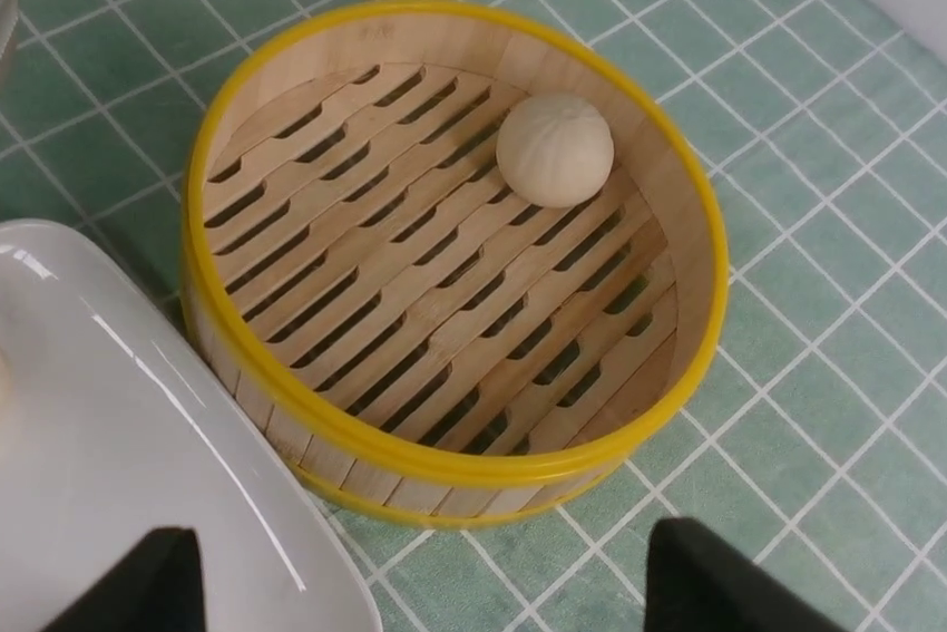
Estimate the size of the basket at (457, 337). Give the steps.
True size ≈ 22.3 cm
Edge pixels: (268, 42), (621, 461)
Size in pixels = √((621 - 268)² + (461 - 42)²) = 548 px
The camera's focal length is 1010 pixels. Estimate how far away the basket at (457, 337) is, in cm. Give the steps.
Depth = focal length · true size / size in pixels = 1010 · 22.3 / 548 = 41.1 cm
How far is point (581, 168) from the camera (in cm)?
44.1
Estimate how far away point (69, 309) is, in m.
0.41
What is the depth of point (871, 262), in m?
0.53
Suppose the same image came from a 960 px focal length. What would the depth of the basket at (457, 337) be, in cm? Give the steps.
Depth = focal length · true size / size in pixels = 960 · 22.3 / 548 = 39.1 cm
